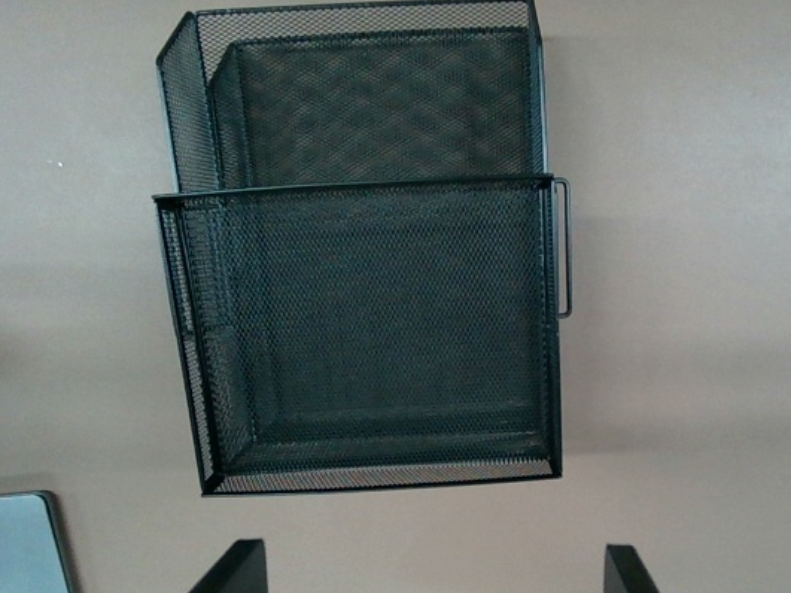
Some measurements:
Side offset from my fingertips to the basket @ [404, 359] (metres)? left: 0.05 m
Estimate the camera's range to the basket @ [404, 359]. I need it in metres. 0.52 m
